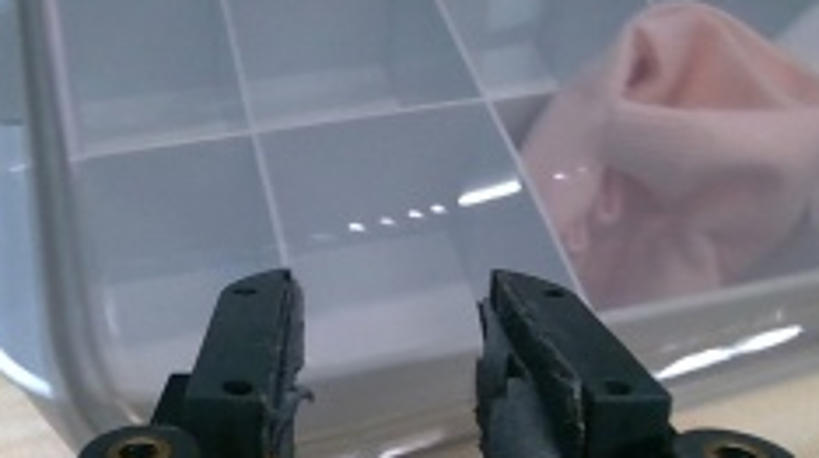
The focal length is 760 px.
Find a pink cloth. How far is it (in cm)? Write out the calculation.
Position in the image: (684, 148)
Opposite edges: (558, 92), (785, 238)
Size in the image = sqrt((785 - 558)^2 + (238 - 92)^2) = 270 px
True size: about 6.1 cm
Depth = focal length * true size / size in the image = 760 * 6.1 / 270 = 17.2 cm
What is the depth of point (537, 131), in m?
0.187
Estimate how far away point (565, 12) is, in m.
0.272
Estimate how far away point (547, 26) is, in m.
0.278
